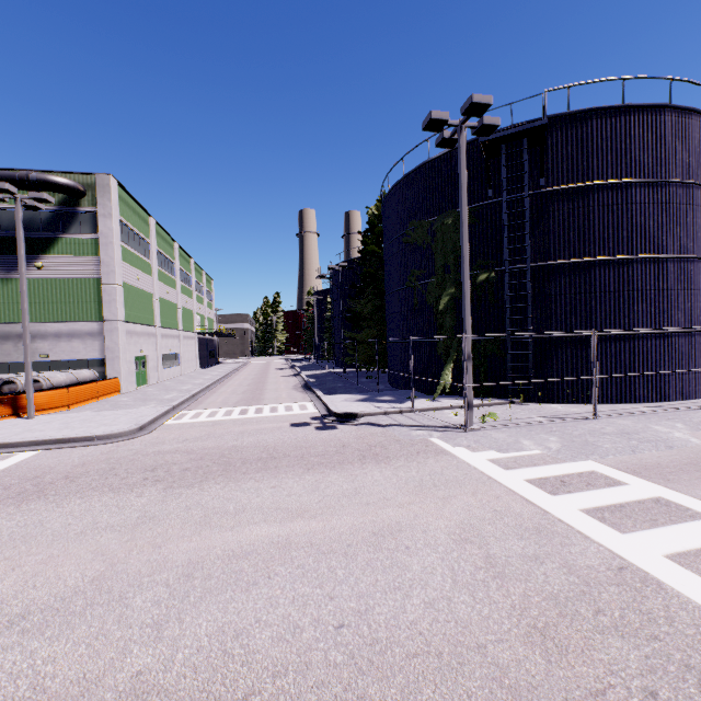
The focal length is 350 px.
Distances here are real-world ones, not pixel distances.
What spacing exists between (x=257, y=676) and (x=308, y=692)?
0.53 meters

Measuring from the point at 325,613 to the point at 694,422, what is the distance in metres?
13.6

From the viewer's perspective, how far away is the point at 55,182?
72.7 ft

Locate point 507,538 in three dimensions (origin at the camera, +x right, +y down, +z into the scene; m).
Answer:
(2.45, 2.92, 5.46)

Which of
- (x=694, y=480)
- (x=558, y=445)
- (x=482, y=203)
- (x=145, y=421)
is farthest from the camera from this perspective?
(x=482, y=203)

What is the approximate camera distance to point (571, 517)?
236 inches

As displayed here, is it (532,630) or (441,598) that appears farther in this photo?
(441,598)

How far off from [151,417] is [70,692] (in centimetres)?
1277

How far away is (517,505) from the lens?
256 inches

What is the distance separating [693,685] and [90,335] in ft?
97.9

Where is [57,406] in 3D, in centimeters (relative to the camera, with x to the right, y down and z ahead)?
(-1482, 285, 1773)

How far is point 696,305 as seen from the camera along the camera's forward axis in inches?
587

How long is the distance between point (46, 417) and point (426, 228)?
66.0 ft

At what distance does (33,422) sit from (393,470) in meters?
15.8

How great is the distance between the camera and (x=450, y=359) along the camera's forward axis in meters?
16.5

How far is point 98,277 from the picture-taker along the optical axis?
79.0 ft

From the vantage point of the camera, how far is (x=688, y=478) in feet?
24.3

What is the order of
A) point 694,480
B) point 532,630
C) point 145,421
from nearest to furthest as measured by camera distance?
1. point 532,630
2. point 694,480
3. point 145,421

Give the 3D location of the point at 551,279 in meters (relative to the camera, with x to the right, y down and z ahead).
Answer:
(8.61, -3.03, 15.02)

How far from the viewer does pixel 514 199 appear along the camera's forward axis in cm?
1517

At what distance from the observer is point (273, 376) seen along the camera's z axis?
35.1 meters

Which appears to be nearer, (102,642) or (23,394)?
(102,642)

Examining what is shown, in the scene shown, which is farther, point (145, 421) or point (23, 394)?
point (23, 394)
